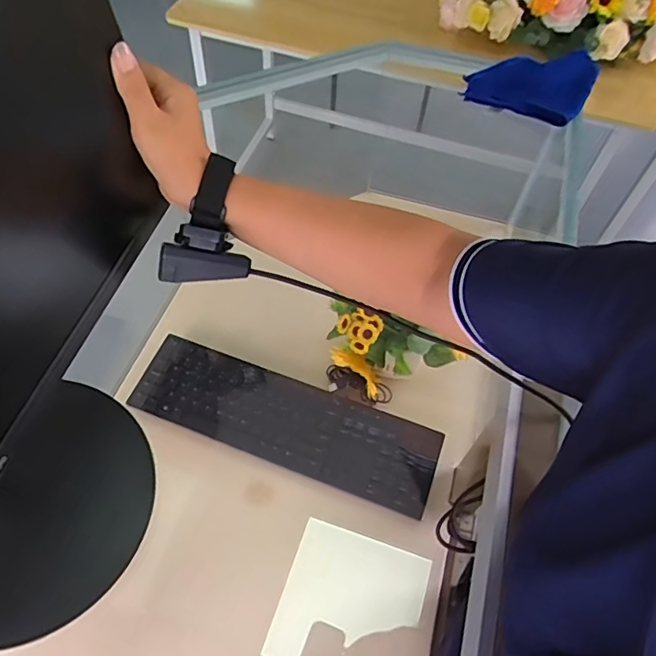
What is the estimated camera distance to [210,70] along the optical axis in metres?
1.433

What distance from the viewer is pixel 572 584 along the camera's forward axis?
252mm

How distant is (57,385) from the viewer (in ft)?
1.459

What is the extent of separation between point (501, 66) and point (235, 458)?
2.139 feet

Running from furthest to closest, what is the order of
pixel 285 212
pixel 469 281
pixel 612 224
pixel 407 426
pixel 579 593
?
pixel 612 224 > pixel 407 426 > pixel 285 212 > pixel 469 281 > pixel 579 593

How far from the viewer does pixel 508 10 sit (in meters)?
1.229

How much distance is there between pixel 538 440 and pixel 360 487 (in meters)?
0.288

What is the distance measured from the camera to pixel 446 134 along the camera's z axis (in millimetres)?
1805

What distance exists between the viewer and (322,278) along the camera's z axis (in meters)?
0.448

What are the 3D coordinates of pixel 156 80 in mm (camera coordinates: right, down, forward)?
(-126, -183, 398)

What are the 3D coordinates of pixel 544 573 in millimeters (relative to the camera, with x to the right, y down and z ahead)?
(108, 122, 269)

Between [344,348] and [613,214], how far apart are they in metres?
1.338

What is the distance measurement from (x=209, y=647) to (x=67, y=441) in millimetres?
362

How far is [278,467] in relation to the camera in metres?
0.730

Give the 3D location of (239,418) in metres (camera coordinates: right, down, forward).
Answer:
(-0.126, 0.128, 0.764)

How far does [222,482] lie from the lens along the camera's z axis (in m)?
0.723

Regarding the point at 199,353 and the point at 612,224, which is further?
the point at 612,224

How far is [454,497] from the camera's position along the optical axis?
0.733 m

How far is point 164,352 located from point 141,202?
391 mm

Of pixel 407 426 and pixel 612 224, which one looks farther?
pixel 612 224

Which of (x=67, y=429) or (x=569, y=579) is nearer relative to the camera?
(x=569, y=579)

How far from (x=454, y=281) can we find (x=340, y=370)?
1.457ft

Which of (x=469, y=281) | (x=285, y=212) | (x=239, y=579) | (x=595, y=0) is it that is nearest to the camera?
(x=469, y=281)
